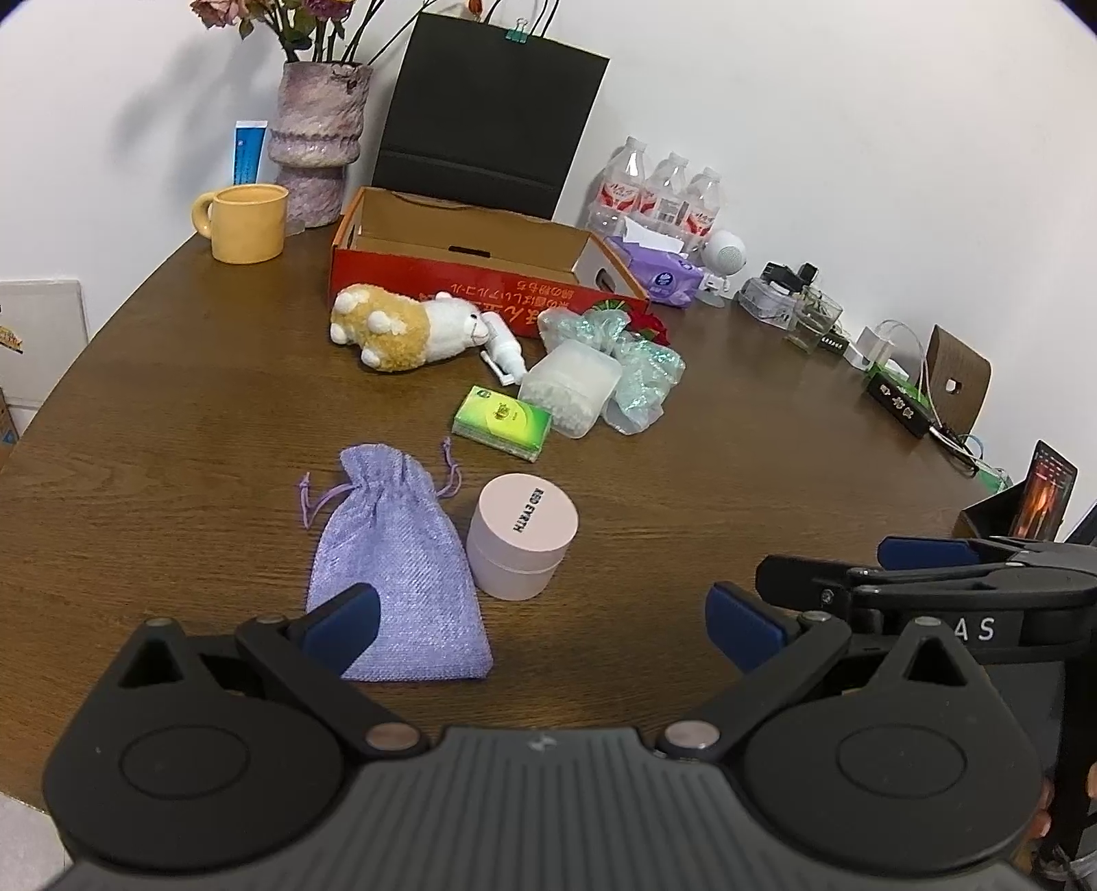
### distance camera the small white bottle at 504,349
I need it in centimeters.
45.1 centimeters

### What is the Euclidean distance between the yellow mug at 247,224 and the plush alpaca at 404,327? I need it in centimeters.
28.4 centimeters

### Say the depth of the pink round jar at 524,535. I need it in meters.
0.262 meters

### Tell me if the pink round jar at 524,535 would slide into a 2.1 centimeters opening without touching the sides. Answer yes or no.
no

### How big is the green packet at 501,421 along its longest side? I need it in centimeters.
6.8 centimeters

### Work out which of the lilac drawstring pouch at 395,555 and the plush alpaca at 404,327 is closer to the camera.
the lilac drawstring pouch

